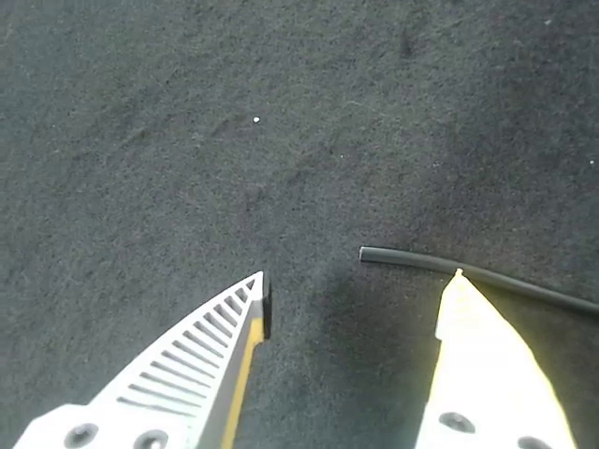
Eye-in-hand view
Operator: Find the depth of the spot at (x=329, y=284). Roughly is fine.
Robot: About 18 cm
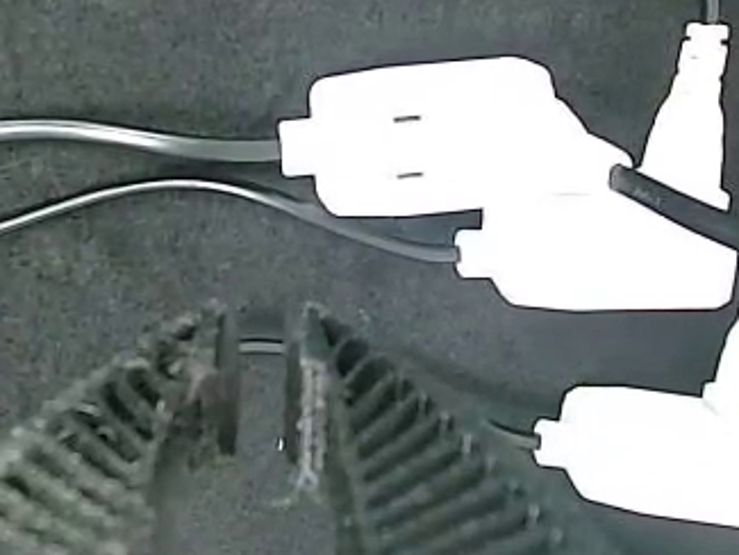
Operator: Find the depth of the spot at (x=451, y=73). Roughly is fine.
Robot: About 23 cm
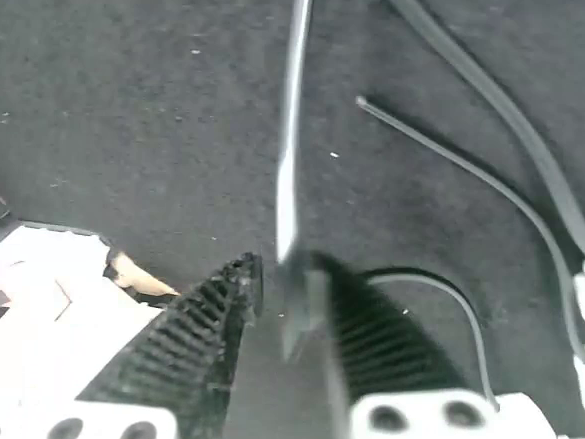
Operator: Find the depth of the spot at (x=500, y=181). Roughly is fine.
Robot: About 15 cm
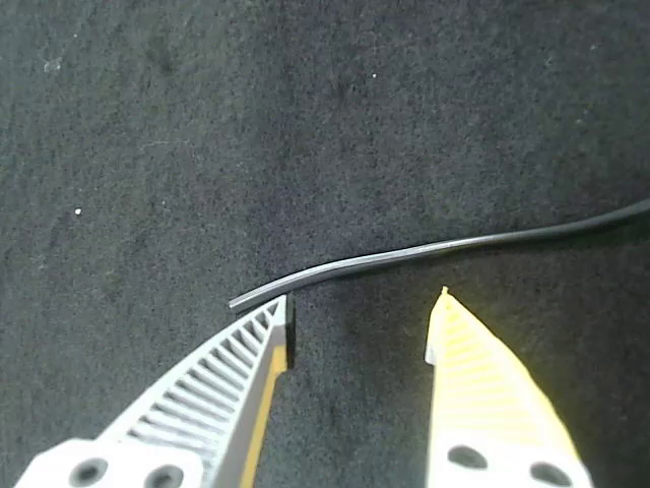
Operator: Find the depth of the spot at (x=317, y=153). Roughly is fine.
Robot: About 18 cm
